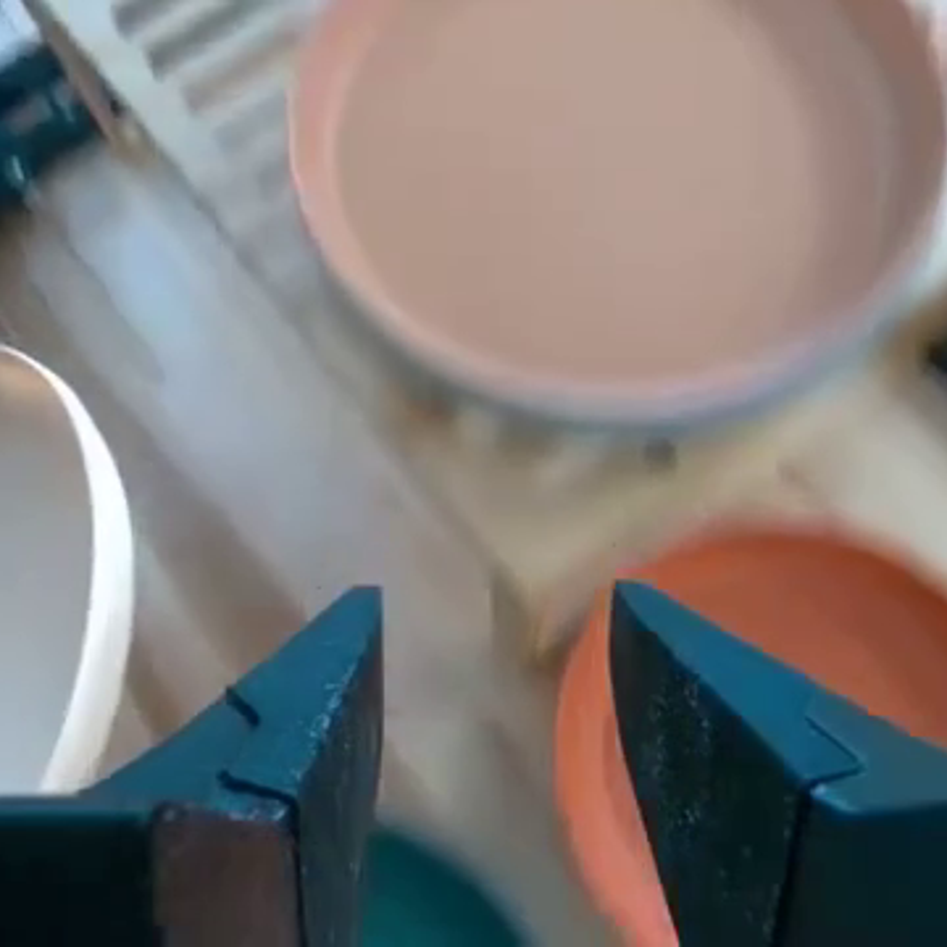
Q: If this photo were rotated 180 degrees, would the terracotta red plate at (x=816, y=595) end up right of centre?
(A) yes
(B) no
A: B
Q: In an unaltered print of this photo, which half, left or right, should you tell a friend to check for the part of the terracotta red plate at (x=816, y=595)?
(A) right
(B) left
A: A
